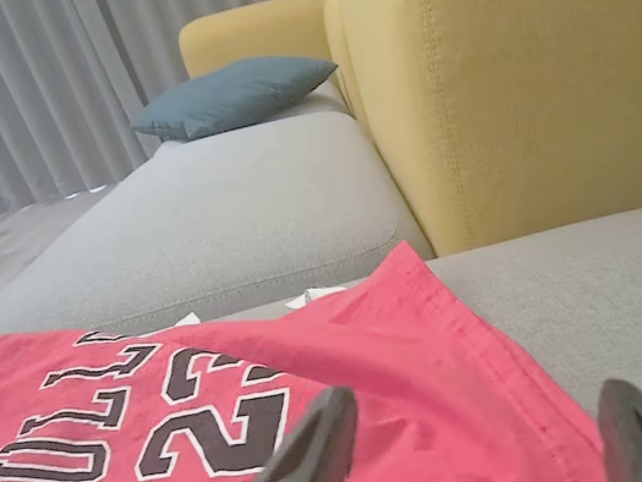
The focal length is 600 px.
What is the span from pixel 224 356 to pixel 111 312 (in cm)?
40.2

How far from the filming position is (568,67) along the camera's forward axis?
548 mm

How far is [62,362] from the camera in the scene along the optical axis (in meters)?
0.379

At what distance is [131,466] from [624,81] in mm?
517

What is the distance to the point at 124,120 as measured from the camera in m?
3.827

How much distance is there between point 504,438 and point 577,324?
0.383 feet

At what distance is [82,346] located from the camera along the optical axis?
383 mm

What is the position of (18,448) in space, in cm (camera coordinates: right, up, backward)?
(-14.9, -10.5, -32.8)

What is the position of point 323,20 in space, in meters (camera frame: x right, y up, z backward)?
(0.031, 0.909, -2.793)

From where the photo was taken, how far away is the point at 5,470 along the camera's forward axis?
1.044ft

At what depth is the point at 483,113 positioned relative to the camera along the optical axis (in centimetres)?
56.7

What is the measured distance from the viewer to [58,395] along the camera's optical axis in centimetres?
35.7

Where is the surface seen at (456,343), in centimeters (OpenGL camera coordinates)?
(7.2, -5.4, -32.1)

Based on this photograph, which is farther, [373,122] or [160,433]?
[373,122]

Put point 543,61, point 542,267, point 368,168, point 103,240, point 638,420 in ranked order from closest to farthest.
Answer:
point 638,420
point 542,267
point 543,61
point 103,240
point 368,168

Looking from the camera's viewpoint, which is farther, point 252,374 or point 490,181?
point 490,181

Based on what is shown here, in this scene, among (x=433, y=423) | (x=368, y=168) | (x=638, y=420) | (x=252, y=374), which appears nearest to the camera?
(x=638, y=420)

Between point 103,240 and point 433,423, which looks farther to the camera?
point 103,240

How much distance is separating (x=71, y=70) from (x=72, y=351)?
368.8 cm

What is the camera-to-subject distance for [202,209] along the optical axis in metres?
0.877

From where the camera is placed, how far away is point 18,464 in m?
0.319

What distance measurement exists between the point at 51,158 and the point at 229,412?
389.9 centimetres

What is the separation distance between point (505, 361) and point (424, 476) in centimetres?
8.7
